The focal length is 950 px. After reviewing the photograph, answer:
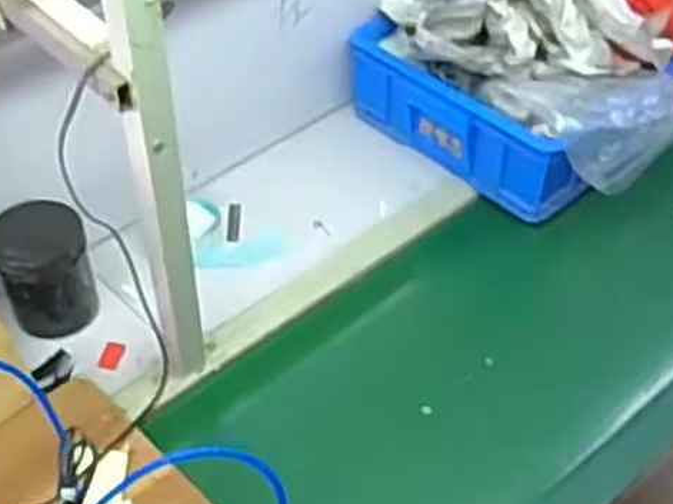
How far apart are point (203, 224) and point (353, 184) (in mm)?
250

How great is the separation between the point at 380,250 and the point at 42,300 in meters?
0.464

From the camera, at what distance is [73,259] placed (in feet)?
3.810

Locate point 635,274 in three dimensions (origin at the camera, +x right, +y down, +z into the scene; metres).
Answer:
(0.406, 0.034, 1.314)

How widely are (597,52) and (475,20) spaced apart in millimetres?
175

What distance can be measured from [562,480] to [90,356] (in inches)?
23.63

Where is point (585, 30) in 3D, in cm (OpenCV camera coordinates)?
(33.6, -29.6, 134.5)

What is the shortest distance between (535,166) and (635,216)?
20.0 centimetres

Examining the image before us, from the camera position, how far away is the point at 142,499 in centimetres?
99.7

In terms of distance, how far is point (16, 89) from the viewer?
3.633ft

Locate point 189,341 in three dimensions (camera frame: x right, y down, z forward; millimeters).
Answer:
(-178, 110, 1136)

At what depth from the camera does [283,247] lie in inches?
53.17

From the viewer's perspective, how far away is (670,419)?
3.689 feet

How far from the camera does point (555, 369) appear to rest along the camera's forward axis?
119.6 centimetres

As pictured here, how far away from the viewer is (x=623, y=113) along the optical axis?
1.283 m

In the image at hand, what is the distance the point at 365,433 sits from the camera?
116.0cm

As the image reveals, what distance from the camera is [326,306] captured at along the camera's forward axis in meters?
1.259
